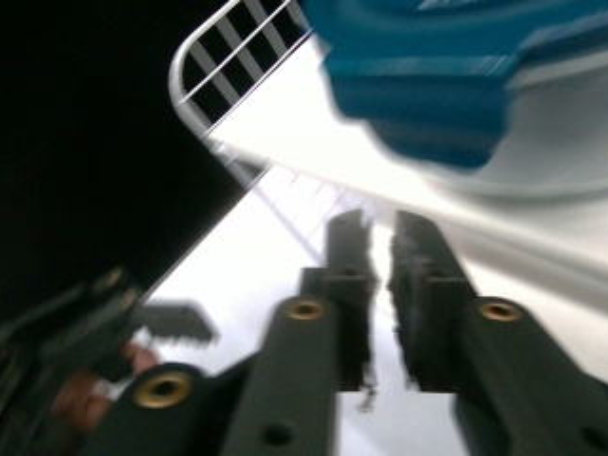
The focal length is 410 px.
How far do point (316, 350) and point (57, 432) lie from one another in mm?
214

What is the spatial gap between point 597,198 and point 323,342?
336 millimetres

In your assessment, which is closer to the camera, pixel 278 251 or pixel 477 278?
pixel 477 278

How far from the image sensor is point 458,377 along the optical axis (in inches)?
2.79

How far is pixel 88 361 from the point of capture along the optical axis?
0.208 m

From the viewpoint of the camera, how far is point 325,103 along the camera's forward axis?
0.745 ft

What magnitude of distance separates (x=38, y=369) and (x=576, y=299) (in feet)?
1.049

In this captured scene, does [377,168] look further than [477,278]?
No

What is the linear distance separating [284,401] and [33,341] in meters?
0.201

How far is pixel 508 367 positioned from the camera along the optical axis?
58 millimetres

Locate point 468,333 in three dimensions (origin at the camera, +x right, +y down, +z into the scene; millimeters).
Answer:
(28, 18, 68)

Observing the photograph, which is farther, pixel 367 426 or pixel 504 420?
pixel 367 426

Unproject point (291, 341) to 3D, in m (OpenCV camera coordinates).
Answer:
(-0.002, 0.018, 0.067)

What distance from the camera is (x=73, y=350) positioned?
20.4 centimetres

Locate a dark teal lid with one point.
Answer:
(466,86)

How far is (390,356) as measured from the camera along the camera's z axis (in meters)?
0.333

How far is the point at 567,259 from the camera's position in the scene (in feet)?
0.953

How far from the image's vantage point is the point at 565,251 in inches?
11.61
